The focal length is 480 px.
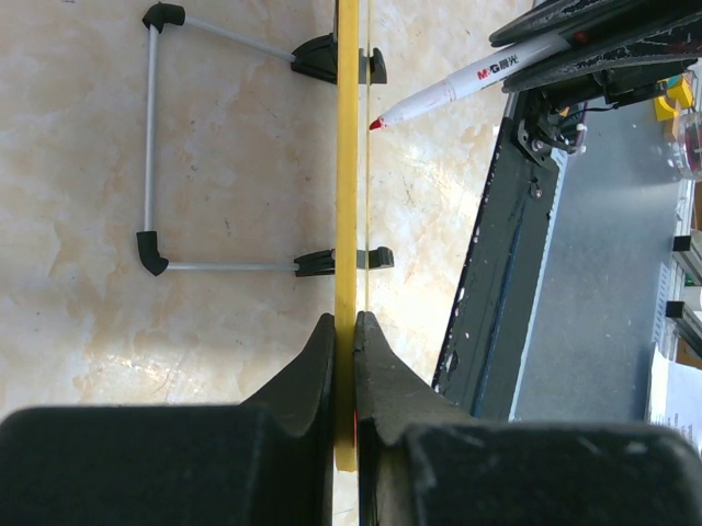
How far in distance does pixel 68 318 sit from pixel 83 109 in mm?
111

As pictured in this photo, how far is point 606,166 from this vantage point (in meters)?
0.67

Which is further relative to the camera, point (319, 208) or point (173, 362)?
point (319, 208)

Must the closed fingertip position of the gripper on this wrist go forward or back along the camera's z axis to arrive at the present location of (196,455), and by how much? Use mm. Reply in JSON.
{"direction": "back", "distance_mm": 118}

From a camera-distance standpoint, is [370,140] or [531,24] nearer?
[531,24]

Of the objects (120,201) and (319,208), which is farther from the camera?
(319,208)

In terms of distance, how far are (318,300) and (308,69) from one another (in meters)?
0.17

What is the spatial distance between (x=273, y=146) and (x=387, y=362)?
0.835 feet

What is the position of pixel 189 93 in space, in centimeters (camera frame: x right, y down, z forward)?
(-9.9, -10.4, 28.8)

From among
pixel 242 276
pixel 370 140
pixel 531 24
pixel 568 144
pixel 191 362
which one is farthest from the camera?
pixel 568 144

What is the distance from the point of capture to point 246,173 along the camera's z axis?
0.31m

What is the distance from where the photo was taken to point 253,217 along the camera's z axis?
0.31 metres

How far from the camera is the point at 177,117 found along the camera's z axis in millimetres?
283

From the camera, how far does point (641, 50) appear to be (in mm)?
158

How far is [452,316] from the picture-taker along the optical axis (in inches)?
17.46

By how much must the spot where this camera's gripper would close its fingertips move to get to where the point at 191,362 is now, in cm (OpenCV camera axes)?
(-9.5, 4.0, 13.4)

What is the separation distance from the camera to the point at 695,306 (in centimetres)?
85.7

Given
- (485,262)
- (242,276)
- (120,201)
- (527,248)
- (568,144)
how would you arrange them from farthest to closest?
(568,144) > (527,248) > (485,262) > (242,276) > (120,201)

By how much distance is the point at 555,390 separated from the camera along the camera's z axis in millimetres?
552

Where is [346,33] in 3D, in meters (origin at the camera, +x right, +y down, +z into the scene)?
(-0.001, -0.064, 0.132)

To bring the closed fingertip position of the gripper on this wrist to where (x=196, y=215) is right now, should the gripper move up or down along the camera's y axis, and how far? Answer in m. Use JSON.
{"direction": "up", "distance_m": 0.049}

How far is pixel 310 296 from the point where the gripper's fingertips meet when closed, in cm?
19.4

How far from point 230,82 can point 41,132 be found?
117 mm

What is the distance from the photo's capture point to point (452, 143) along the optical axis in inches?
17.87

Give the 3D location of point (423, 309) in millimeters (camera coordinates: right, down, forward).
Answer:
(64, 41, 418)

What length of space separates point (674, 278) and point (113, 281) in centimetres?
90.3

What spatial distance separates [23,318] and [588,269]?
0.61 metres
